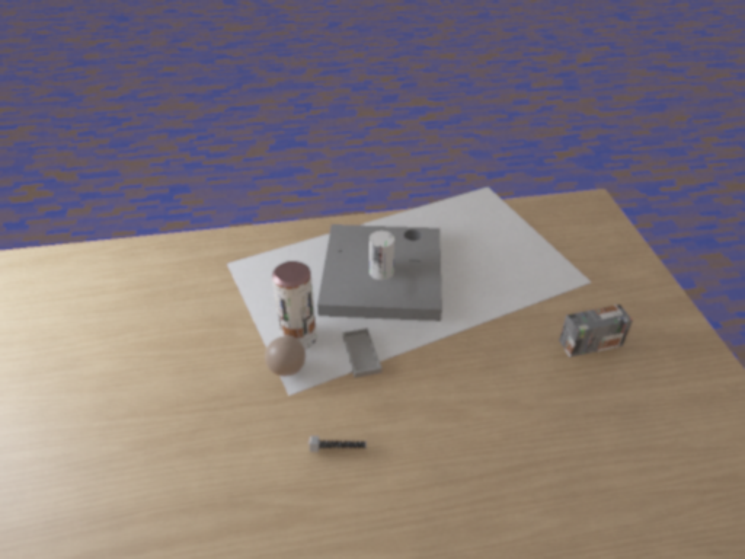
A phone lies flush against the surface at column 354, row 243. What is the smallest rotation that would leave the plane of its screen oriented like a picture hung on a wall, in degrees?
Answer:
90
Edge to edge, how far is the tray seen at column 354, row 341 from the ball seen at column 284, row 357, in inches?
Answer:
2.4
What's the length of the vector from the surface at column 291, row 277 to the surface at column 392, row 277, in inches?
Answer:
8.3
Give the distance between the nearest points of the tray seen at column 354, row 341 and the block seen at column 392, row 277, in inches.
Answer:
1.1
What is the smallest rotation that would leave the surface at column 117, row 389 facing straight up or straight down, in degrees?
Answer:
0
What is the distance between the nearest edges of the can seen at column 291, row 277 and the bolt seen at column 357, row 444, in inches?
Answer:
5.9
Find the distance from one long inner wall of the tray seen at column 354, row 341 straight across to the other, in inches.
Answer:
1.3
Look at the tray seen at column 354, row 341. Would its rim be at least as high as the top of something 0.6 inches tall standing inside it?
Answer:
No
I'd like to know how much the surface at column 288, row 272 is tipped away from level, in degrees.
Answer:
0
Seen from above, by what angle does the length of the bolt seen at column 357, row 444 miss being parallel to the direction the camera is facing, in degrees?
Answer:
89
